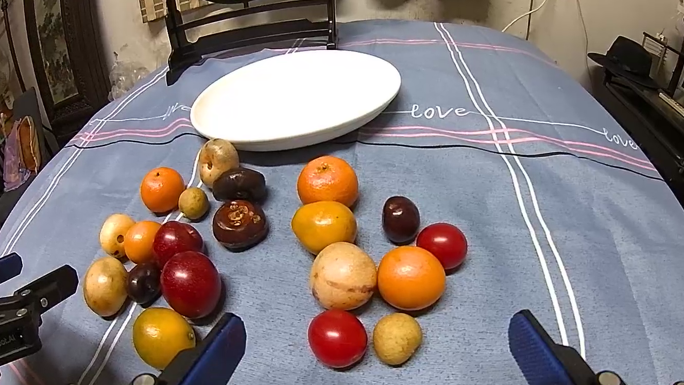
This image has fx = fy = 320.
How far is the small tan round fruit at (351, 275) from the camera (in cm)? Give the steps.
Physical size ≈ 3.7 cm
Endpoints: (309, 275), (376, 275)
Size in the image = 376 − 309 = 67 px
Depth = focal length × physical size / size in the image = 320 × 3.7 / 67 = 17.7 cm
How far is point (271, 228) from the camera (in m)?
0.233
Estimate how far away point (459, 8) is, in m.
0.981
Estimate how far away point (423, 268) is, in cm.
17.0
